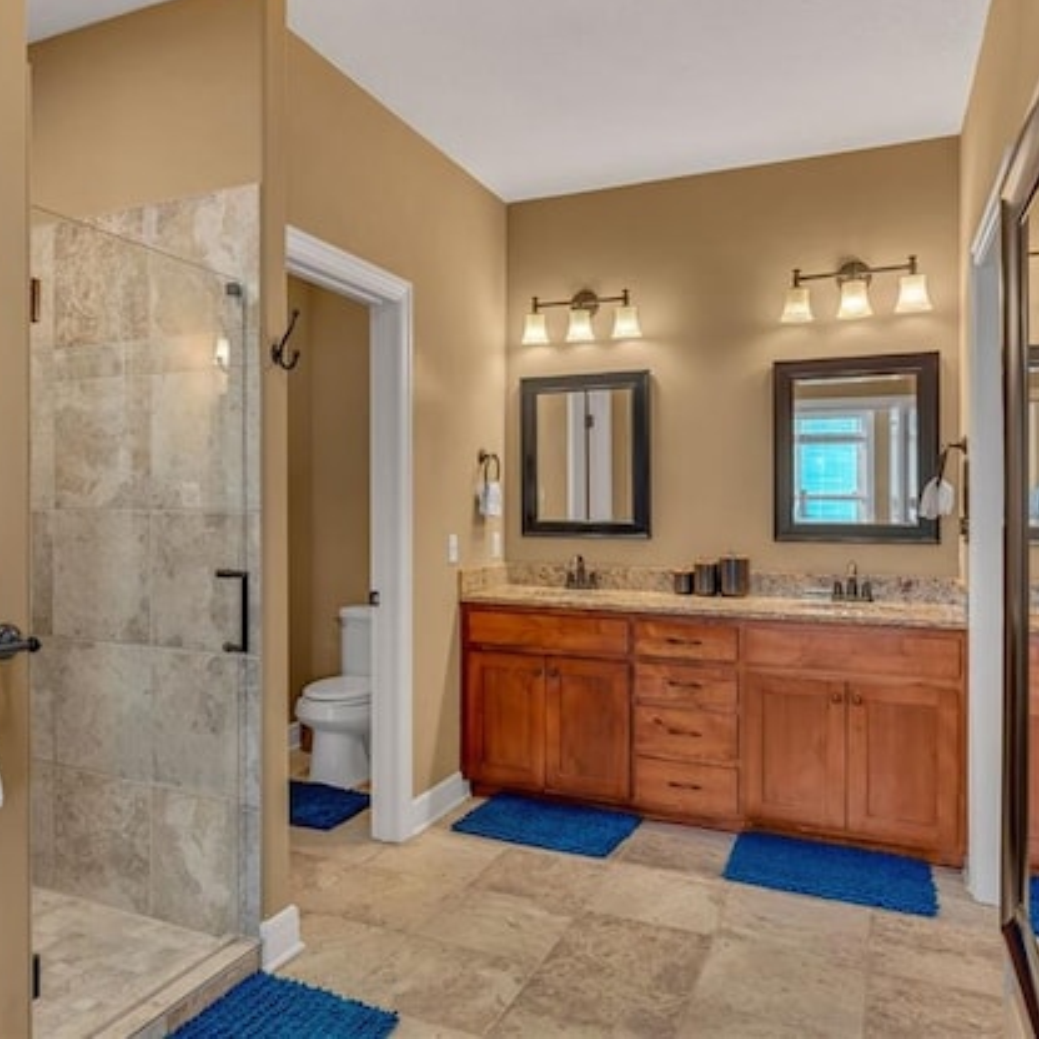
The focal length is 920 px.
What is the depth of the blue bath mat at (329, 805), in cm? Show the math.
Edge pixels: (288, 795), (369, 806)
Real size ≈ 35.4 cm
Size in the image = √((369 − 288)² + (806 − 795)²) = 82 px
Depth = focal length × real size / size in the image = 920 × 35.4 / 82 = 397.2 cm
